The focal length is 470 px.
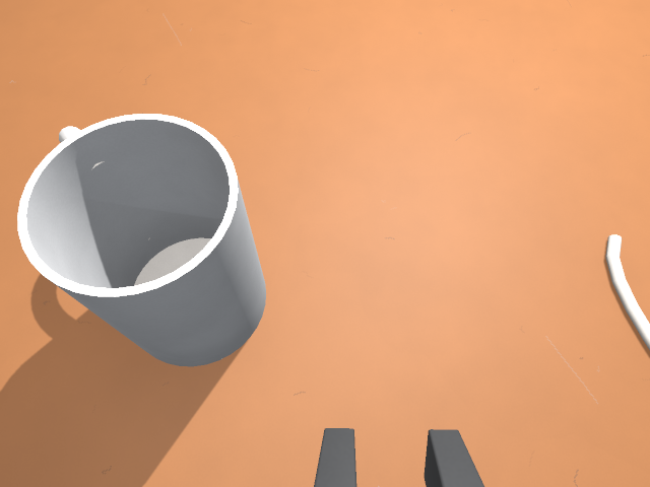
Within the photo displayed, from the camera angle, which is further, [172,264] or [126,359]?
[172,264]

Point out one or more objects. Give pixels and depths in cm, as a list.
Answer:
- mug [144,229]: 24.2 cm

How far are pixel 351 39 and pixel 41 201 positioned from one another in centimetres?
26.0

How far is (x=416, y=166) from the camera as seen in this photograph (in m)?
0.300

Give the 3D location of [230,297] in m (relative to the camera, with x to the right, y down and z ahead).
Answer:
(-0.039, 0.022, 0.192)

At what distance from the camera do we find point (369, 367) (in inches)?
9.52

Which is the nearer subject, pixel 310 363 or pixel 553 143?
pixel 310 363

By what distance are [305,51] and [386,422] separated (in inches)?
10.30

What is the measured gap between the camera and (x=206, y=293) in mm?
173

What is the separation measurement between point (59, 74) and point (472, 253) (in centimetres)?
30.7

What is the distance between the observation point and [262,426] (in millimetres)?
228

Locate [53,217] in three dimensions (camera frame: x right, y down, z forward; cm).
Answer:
(-10.4, -1.0, 17.8)

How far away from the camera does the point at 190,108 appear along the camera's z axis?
0.319 metres

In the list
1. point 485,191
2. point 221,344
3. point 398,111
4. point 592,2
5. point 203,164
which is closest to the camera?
point 203,164

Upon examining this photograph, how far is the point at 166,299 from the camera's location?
159 mm

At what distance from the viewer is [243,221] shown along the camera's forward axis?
0.585 feet

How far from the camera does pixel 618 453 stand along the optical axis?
225 mm

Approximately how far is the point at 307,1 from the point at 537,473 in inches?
13.98
